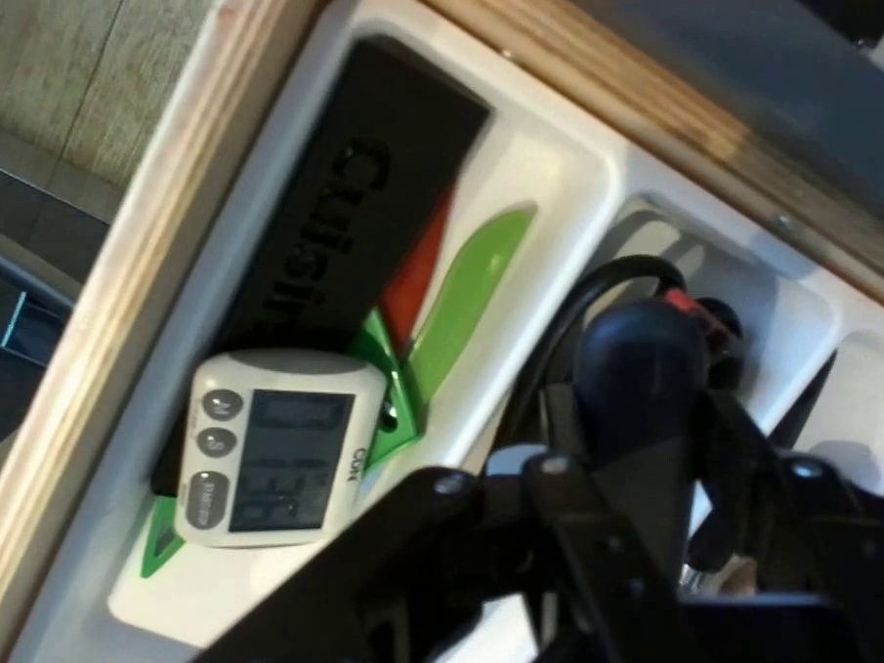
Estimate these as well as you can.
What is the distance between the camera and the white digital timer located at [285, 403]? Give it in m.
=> 0.239 metres
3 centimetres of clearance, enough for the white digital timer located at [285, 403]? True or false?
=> false
